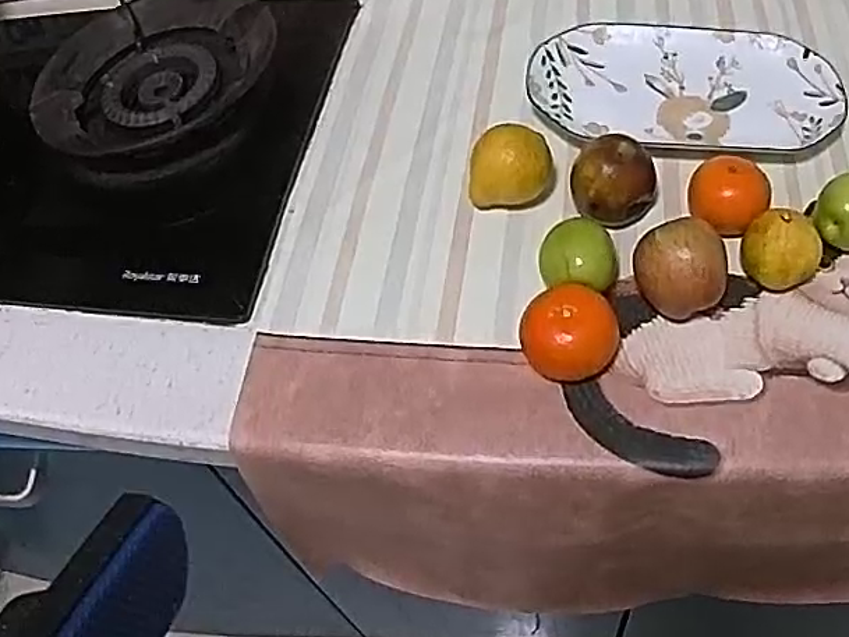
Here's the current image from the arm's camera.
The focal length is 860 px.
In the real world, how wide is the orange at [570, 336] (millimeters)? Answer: about 64 mm
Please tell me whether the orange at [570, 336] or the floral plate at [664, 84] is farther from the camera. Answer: the floral plate
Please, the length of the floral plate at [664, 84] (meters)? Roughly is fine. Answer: about 0.28 m
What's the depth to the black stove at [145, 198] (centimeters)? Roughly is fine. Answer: about 68 cm
